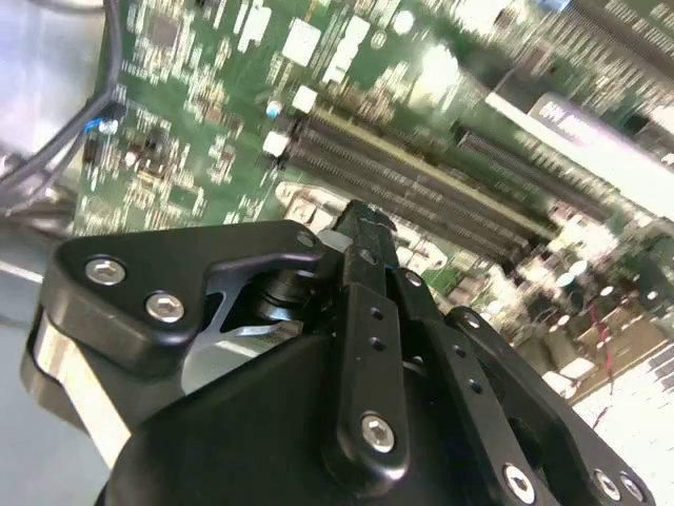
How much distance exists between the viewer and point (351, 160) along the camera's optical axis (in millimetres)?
199

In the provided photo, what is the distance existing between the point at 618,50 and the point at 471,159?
7.0cm

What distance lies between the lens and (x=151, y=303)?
6.9cm

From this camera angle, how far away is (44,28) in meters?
0.183

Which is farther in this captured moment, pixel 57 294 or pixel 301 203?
pixel 301 203

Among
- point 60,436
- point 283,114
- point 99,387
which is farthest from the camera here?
point 60,436

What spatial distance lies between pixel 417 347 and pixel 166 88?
0.522 feet

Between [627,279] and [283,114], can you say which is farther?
[627,279]

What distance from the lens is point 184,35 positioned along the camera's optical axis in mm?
171

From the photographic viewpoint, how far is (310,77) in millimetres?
179

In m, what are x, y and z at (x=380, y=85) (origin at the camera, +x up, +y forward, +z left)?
(0.071, 0.180, -0.020)

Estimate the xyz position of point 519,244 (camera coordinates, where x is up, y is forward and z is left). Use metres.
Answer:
(0.004, 0.223, -0.099)

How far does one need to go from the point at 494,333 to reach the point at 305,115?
0.122 metres

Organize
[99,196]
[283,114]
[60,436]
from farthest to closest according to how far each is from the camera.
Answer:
[99,196]
[60,436]
[283,114]

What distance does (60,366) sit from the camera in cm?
7.2

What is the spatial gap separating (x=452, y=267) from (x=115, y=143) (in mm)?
188

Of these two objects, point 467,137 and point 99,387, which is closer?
point 99,387

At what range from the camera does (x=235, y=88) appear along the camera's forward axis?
18.3cm

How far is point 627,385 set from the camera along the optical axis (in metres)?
0.229

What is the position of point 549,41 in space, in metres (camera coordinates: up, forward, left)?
(0.084, 0.167, -0.086)

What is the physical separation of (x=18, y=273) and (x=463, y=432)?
0.271 m

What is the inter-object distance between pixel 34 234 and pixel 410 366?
0.262m

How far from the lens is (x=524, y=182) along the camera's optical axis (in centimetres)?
20.1
